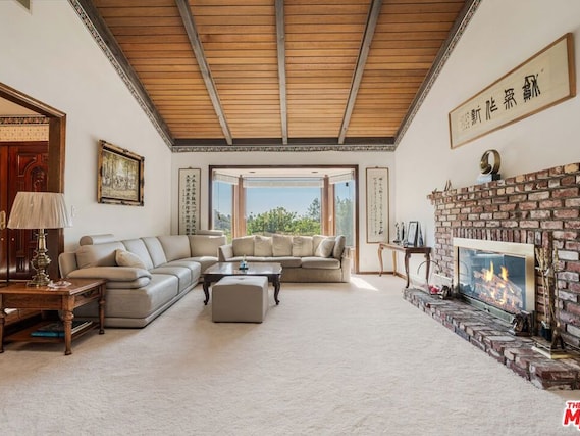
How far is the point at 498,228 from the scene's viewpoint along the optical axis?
3322mm

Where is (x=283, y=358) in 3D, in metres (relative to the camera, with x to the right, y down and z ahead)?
(-0.05, 1.13, 2.63)

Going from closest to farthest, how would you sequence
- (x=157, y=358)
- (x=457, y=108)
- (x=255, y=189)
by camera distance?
(x=157, y=358)
(x=457, y=108)
(x=255, y=189)

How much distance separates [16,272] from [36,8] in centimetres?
379

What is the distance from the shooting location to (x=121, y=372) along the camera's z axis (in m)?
2.39

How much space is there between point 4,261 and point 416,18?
6784mm

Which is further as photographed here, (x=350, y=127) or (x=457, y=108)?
(x=350, y=127)

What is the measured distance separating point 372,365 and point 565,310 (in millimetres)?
1561

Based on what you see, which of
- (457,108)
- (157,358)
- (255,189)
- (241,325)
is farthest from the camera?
(255,189)

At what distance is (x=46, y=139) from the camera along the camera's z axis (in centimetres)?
506

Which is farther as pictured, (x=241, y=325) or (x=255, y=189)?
(x=255, y=189)

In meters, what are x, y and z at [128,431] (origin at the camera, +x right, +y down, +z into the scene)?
(-0.85, 1.12, 1.71)

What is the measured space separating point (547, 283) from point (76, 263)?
4.44m

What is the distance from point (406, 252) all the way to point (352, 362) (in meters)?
2.72

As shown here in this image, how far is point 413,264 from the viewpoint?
5.85m

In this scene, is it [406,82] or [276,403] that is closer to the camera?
[276,403]

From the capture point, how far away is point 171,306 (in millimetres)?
4178

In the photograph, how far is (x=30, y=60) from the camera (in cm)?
315

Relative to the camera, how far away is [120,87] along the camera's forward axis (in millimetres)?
4847

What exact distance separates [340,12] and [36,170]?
4.98m

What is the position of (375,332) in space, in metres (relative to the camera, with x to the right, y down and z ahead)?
(0.85, 1.14, 3.28)

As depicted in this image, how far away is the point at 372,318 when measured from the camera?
3750 millimetres

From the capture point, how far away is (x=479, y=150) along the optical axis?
389 cm
